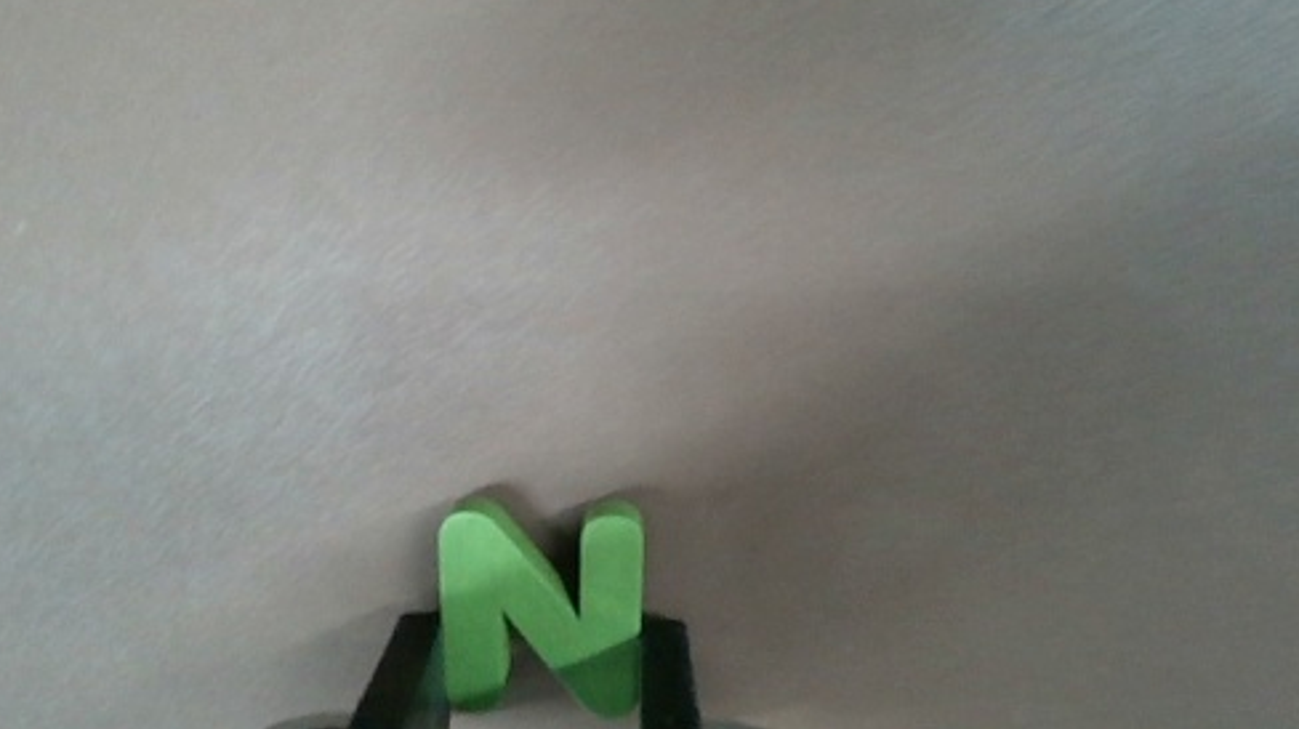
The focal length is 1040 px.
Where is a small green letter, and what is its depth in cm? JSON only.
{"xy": [499, 578], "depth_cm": 15.0}
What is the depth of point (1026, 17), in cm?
14.5
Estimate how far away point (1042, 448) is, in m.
0.153
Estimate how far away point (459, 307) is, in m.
0.155
